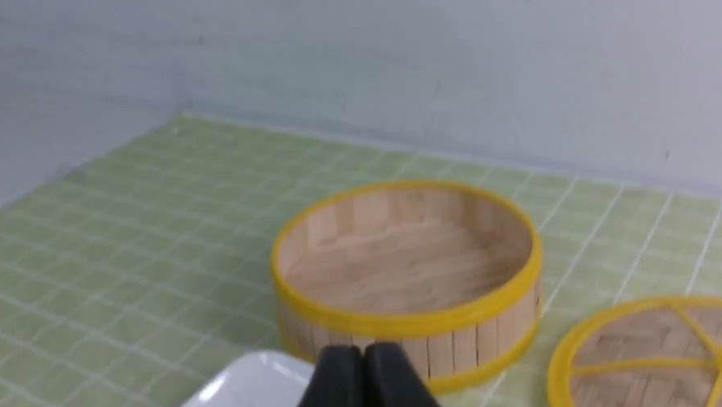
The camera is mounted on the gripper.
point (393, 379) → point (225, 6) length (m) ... 1.000
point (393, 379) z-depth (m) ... 0.101
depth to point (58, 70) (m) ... 1.327
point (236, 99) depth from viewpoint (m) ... 1.102
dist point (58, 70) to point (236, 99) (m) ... 0.437
